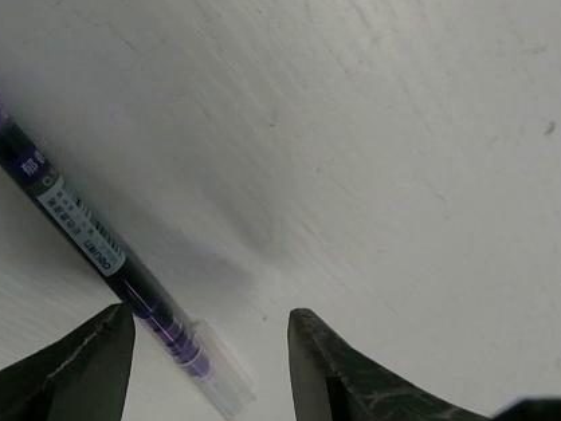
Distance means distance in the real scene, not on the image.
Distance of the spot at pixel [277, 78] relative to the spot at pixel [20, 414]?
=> 92 mm
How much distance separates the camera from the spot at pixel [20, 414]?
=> 69 mm
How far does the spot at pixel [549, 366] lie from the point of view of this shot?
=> 226 mm
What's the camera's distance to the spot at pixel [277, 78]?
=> 129 mm
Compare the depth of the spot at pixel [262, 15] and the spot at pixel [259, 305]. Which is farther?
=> The spot at pixel [259, 305]
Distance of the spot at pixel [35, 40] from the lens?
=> 112 mm
